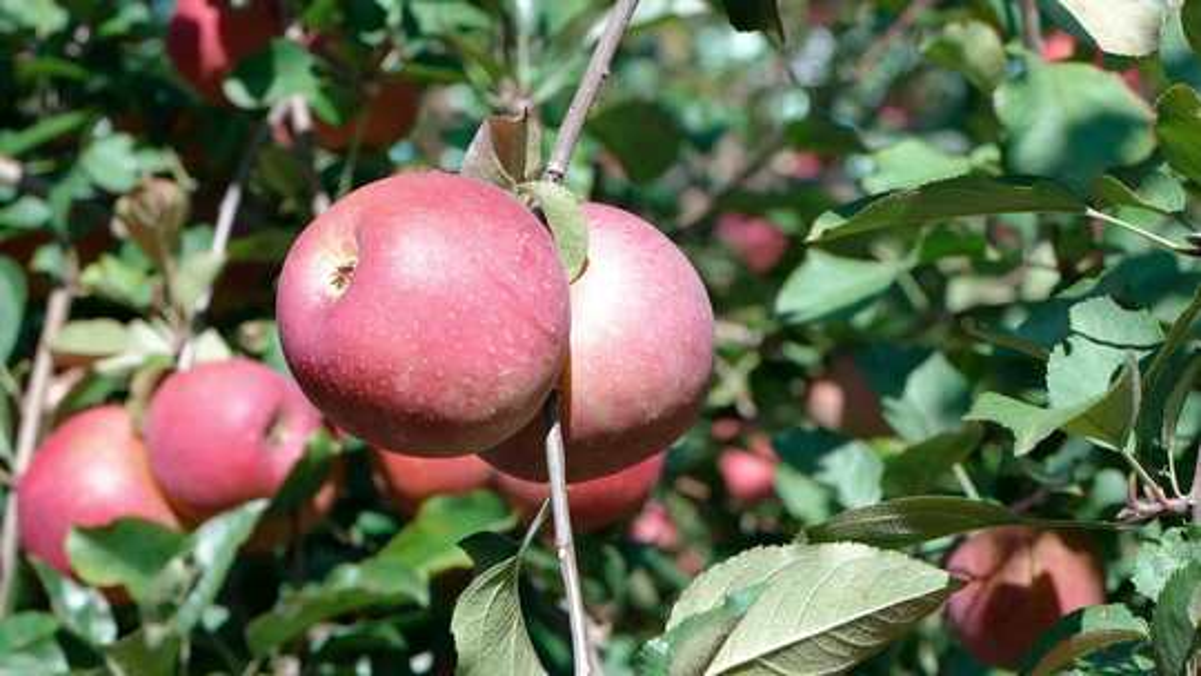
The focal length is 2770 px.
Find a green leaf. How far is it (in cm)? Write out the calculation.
Pixel: (946, 205)
Edge pixels: (815, 223), (1073, 194)
Apparent size = √((1073 - 815)² + (223 - 194)²) = 260 px
Physical size ≈ 7.5 cm
Distance = focal length × physical size / apparent size = 2770 × 7.5 / 260 = 79.9 cm
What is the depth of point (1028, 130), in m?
0.976
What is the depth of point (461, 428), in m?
0.746
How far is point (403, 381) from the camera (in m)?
0.737
